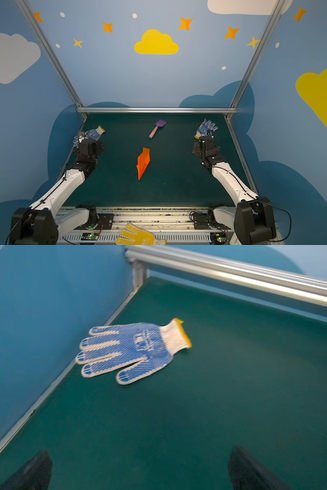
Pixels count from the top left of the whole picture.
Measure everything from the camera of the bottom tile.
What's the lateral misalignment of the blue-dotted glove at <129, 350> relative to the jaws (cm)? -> 1.5 to the left
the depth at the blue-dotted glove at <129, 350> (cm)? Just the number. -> 33.3
